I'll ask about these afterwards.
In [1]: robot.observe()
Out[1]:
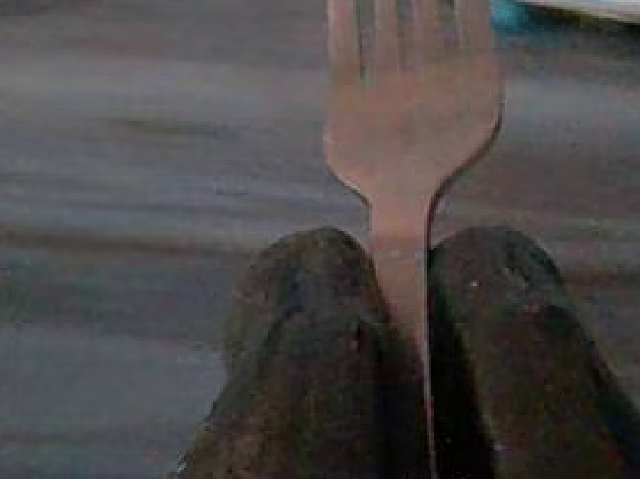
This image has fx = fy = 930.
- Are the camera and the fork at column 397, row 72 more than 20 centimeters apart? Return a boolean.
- false
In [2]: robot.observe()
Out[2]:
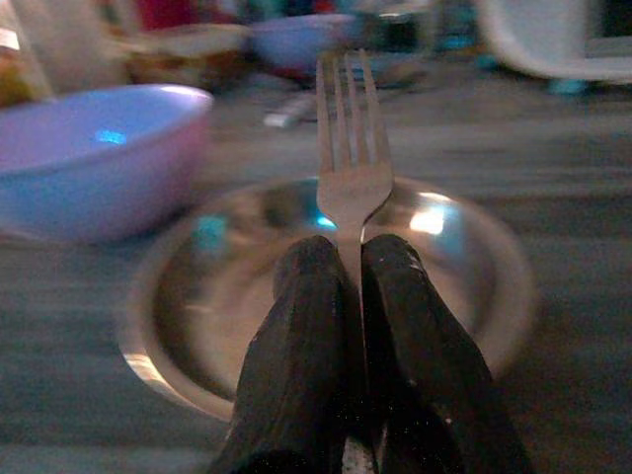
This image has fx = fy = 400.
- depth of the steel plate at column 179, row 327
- I'd estimate 16.5 centimeters.
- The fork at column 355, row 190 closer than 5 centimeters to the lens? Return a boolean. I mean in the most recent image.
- false
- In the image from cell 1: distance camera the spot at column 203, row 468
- Estimated at 6.5 centimeters.
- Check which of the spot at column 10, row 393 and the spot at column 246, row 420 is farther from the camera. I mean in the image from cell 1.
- The spot at column 10, row 393 sits farther back.
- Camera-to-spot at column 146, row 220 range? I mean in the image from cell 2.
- It's about 23.2 centimeters away.
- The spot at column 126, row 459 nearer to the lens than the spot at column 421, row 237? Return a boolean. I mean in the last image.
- true
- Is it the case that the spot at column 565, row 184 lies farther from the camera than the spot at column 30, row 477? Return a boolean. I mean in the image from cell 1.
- true
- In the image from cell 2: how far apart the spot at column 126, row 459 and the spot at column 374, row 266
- My estimate is 10.9 centimeters.
